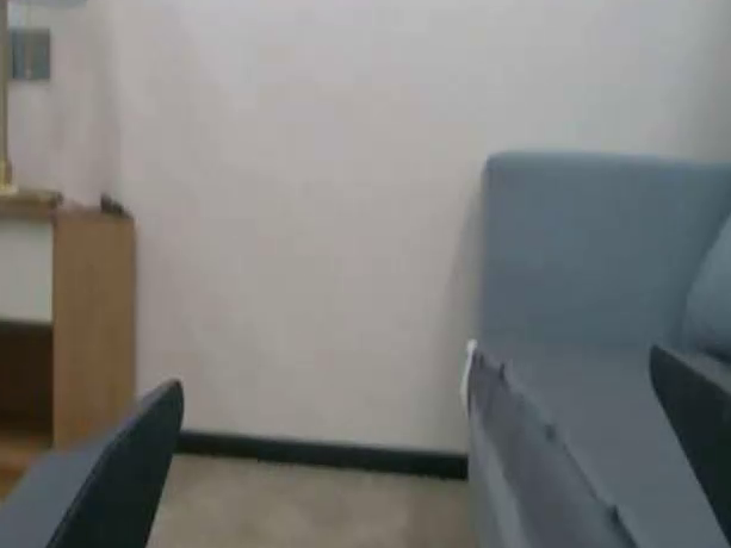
what is distance of the point at 407,528 to the camera
(in m) Digits only. Answer: 1.13
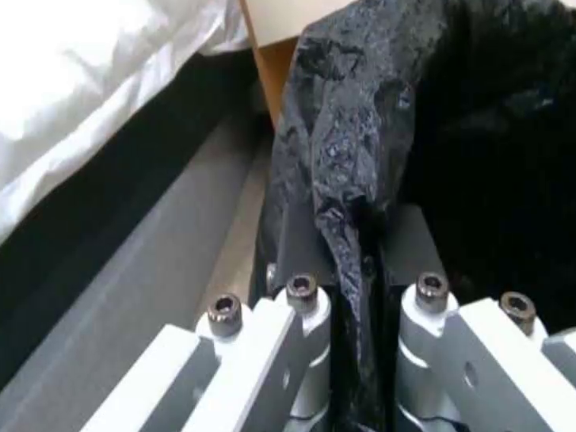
what is distance of the point at 86,158 to the camera
(in m) Digits only. Answer: 0.50
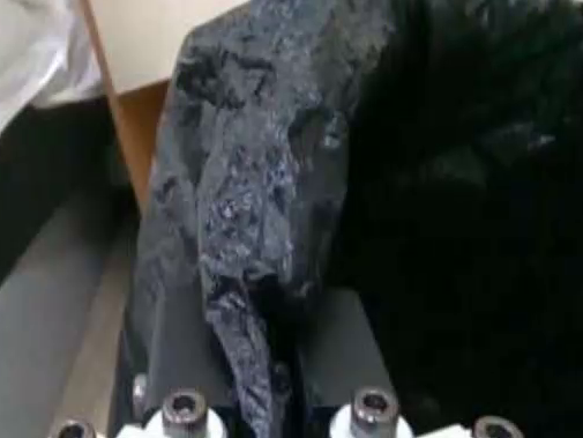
what is distance of the point at 552,27 to the camera
(in m) Digits only. Answer: 0.19
